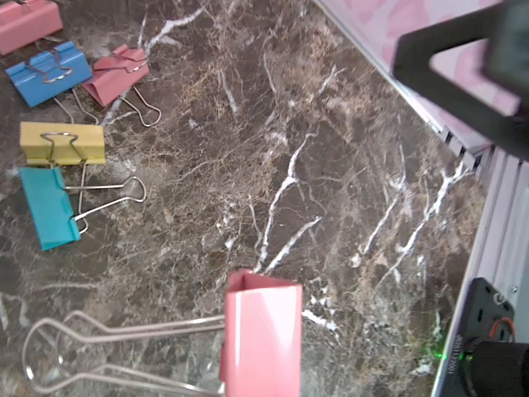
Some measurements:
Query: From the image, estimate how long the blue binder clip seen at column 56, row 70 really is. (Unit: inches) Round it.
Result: 2 inches
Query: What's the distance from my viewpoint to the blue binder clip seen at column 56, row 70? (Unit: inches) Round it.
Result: 10 inches
